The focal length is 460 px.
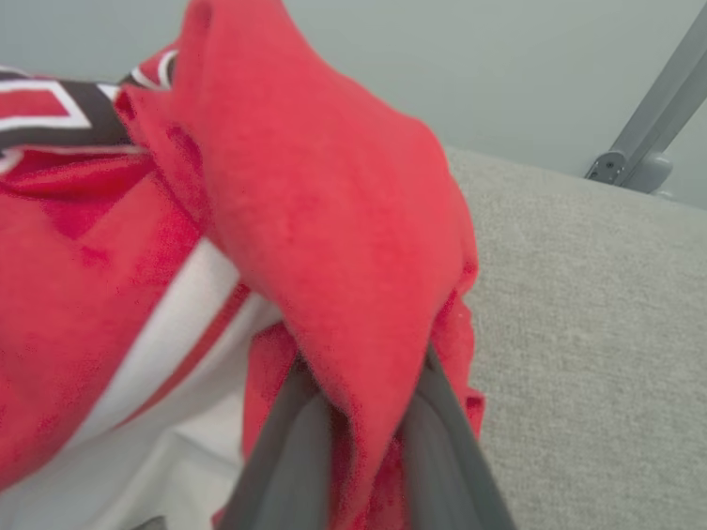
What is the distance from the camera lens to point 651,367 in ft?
0.56

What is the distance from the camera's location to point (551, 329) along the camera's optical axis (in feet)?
0.58

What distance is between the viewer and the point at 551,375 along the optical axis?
163 mm

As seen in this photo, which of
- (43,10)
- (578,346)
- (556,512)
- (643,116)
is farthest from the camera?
(43,10)

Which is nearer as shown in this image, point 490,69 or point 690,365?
point 690,365

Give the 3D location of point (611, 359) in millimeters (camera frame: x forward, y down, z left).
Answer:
(171, 36, -97)

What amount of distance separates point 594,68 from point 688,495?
18.55 inches

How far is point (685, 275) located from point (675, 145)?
1.376 ft

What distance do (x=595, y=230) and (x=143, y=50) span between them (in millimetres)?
599

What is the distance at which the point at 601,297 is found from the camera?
0.19 meters

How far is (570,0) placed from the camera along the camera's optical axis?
0.45 meters

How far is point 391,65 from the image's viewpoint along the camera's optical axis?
53.5 centimetres

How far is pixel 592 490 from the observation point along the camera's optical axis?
139mm

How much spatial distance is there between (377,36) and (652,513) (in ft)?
1.67

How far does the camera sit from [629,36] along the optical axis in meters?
0.46

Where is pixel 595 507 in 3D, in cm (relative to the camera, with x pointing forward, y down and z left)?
(13.6, 7.4, -7.4)

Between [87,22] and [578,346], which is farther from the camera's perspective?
[87,22]

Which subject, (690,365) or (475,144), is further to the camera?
(475,144)

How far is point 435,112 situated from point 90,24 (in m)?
0.45

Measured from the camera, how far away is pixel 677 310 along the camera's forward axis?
19.4 centimetres

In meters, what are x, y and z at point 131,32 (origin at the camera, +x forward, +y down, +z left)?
(0.579, -0.296, 0.281)

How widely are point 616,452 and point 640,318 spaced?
0.06 metres

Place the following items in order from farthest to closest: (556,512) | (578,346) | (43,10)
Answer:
(43,10) → (578,346) → (556,512)
